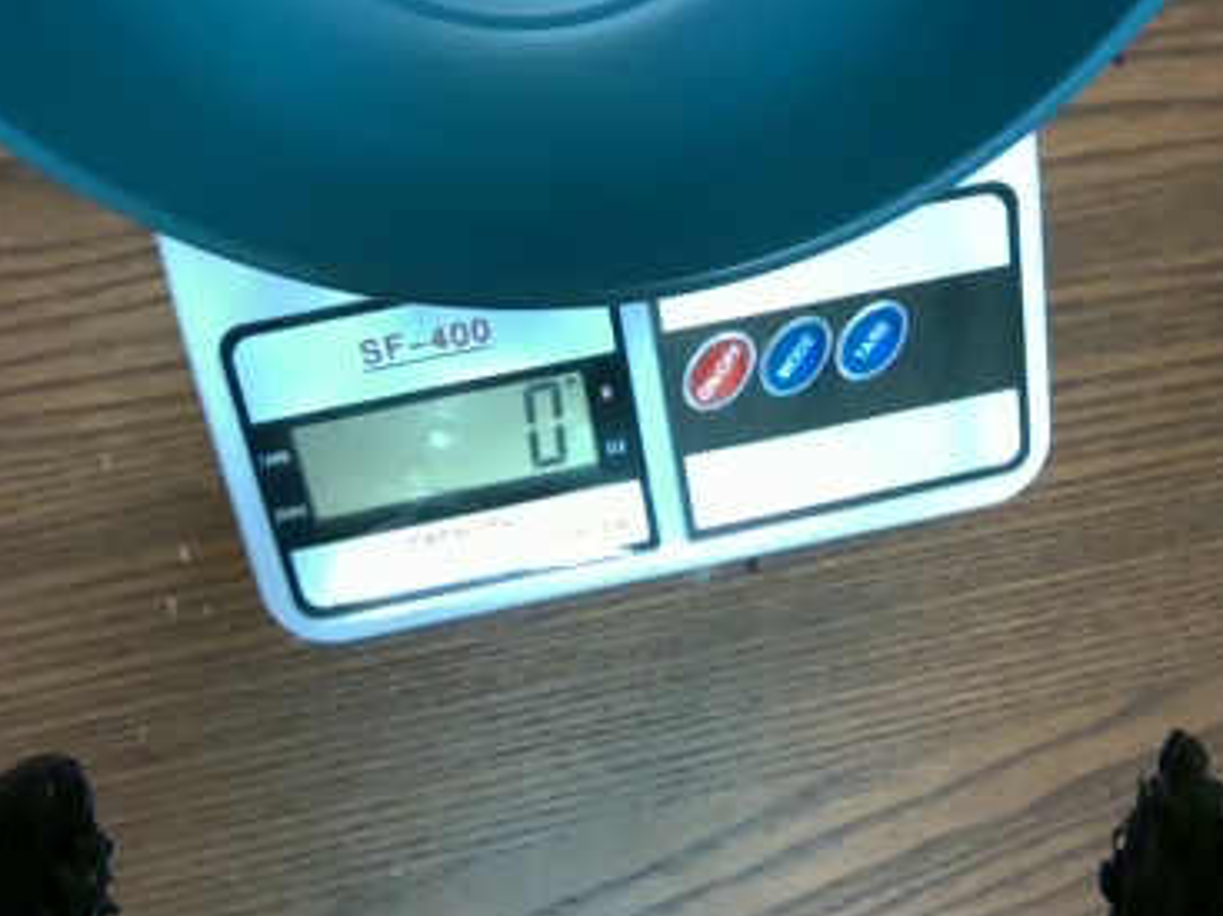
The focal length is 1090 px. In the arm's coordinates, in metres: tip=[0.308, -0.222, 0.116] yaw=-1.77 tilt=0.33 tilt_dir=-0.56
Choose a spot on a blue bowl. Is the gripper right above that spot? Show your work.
Blue bowl: pixel (508, 71)
Going straight down, the gripper lands at: (560, 534)
Gap right in the image ≈ -0.009 m
Gap up in the image ≈ 0.080 m
Image right, in the arm's axes = (cos(yaw), sin(yaw)) = (cos(-1.77), sin(-1.77)) = (-0.198, -0.980)
Image up, in the arm's axes = (-sin(yaw), cos(yaw)) = (0.980, -0.198)
Move = gap right × image right + gap up × image up = -0.009 × (-0.198, -0.980) + 0.080 × (0.980, -0.198) = (0.080, -0.007) m
Goal = tip + move = (0.308, -0.222) + (0.080, -0.007) = (0.388, -0.229) m
Length of the move = √(0.080² + (-0.007)²) = 0.080 m
Lined up (within 0.02 m)? 0.080 ≥ 0.02, so no
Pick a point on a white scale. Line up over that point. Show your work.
White scale: pixel (484, 458)
Going straight down, the gripper lands at: (560, 534)
Gap right in the image ≈ -0.013 m
Gap up in the image ≈ 0.016 m
Image right, in the arm's axes = (cos(yaw), sin(yaw)) = (cos(-1.77), sin(-1.77)) = (-0.198, -0.980)
Image up, in the arm's axes = (-sin(yaw), cos(yaw)) = (0.980, -0.198)
Move = gap right × image right + gap up × image up = -0.013 × (-0.198, -0.980) + 0.016 × (0.980, -0.198) = (0.018, 0.010) m
Goal = tip + move = (0.308, -0.222) + (0.018, 0.010) = (0.326, -0.212) m
Length of the move = √(0.018² + 0.010²) = 0.021 m
Lined up already (within 0.02 m)? 0.021 ≥ 0.02, so no
